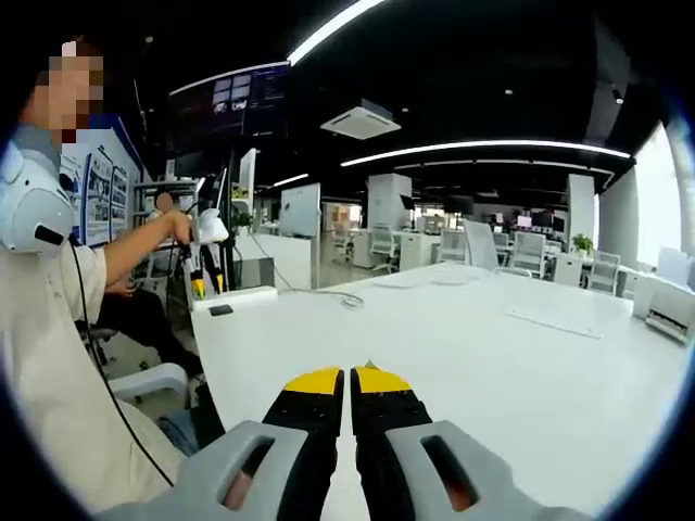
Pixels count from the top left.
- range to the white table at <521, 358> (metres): 0.27
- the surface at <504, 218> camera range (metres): 4.53
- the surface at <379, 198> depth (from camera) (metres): 4.84
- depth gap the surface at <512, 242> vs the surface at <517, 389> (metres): 3.96
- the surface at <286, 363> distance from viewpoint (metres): 0.29
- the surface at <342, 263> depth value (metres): 4.95
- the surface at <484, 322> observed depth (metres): 0.41
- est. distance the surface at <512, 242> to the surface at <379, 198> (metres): 3.21
